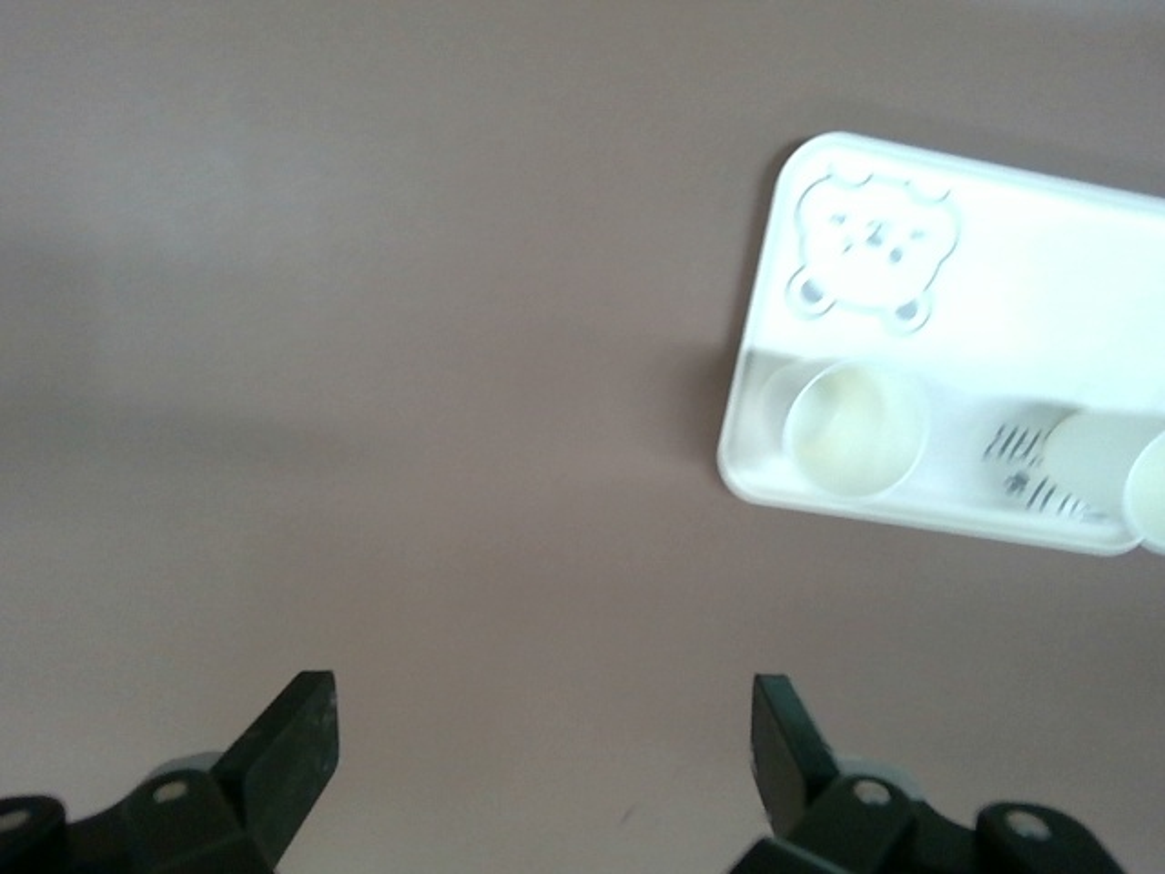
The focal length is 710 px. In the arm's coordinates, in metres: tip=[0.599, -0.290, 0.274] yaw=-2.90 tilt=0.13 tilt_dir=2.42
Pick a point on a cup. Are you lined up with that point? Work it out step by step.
Cup: pixel (850, 419)
Where the gripper would land: (538, 457)
Gap right in the image ~ 0.196 m
Gap up in the image ~ 0.020 m
Image right, in the arm's axes = (cos(yaw), sin(yaw)) = (cos(-2.90), sin(-2.90)) = (-0.971, -0.239)
Image up, in the arm's axes = (-sin(yaw), cos(yaw)) = (0.239, -0.971)
Move = gap right * image right + gap up * image up = 0.196 * (-0.971, -0.239) + 0.020 * (0.239, -0.971) = (-0.186, -0.066) m
Goal = tip + move = (0.599, -0.290) + (-0.186, -0.066) = (0.413, -0.356) m
Length of the move = sqrt((-0.186)**2 + (-0.066)**2) = 0.197 m
Lined up (within 0.02 m)? 0.197 >= 0.02, so no
